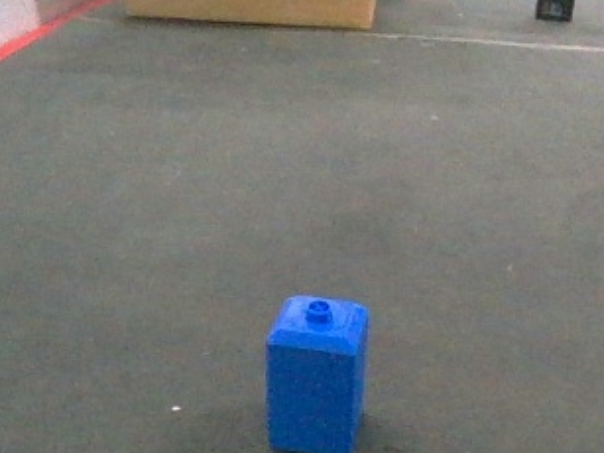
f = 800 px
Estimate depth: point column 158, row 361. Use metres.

I'd estimate 0.491m.

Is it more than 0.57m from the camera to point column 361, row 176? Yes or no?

yes

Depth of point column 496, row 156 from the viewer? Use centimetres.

Close to 86.1cm.

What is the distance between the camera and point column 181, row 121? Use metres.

Point column 181, row 121 sits about 0.957m away.

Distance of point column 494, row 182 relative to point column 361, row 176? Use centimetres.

About 13.3cm.

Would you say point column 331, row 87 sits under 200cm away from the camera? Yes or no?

yes

